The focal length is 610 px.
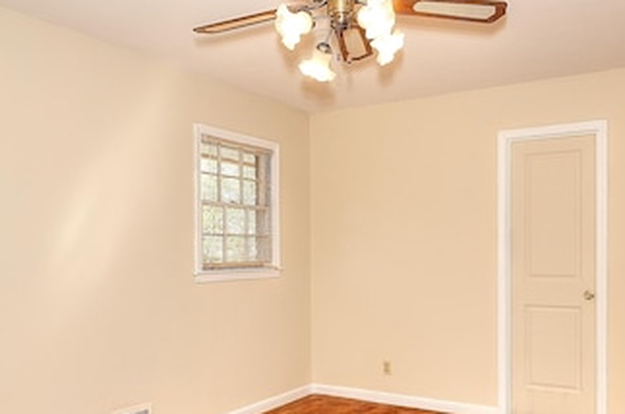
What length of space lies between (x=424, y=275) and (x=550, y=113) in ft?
5.04

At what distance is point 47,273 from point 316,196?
2.61 m

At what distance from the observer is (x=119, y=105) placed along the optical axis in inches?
151

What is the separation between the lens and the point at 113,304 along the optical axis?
3662 millimetres

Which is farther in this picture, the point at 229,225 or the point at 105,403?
the point at 229,225

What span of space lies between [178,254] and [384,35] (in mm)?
2555

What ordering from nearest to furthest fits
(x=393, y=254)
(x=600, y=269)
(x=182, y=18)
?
1. (x=182, y=18)
2. (x=600, y=269)
3. (x=393, y=254)

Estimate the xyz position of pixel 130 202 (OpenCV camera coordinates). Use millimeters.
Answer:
(-1104, -16, 3835)

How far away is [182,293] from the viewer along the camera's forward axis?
13.6 ft

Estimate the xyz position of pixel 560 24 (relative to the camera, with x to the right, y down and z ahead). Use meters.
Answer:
(1.34, -0.98, 3.36)

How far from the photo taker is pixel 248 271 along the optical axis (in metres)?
4.71

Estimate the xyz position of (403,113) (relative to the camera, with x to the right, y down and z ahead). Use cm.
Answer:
(75, -75, 505)

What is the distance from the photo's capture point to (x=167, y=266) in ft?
13.2

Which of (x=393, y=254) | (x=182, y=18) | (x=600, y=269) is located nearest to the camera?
(x=182, y=18)

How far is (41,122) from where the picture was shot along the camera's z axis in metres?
3.39

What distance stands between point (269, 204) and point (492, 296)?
1919 mm

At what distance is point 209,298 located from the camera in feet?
14.2

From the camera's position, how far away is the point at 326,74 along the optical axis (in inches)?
95.9

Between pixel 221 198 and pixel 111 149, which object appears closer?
pixel 111 149

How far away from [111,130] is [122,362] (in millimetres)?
1388

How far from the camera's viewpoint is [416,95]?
4.89m

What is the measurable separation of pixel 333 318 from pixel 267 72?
218 cm

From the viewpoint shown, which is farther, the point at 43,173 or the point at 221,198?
the point at 221,198
